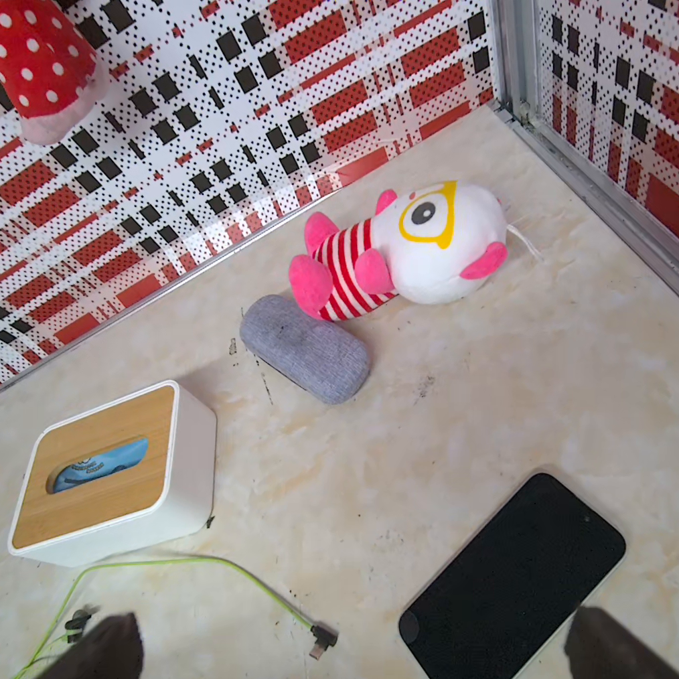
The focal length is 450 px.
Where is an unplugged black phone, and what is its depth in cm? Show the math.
Location: (507, 592)
Opposite edges: (428, 677), (587, 505)
Apparent size = √((587 − 428)² + (677 − 505)²) = 234 px
Actual size ≈ 14.5 cm
Depth = focal length × actual size / apparent size = 450 × 14.5 / 234 = 27.9 cm
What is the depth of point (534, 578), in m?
0.29
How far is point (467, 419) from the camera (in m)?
0.36
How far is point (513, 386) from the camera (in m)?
0.36
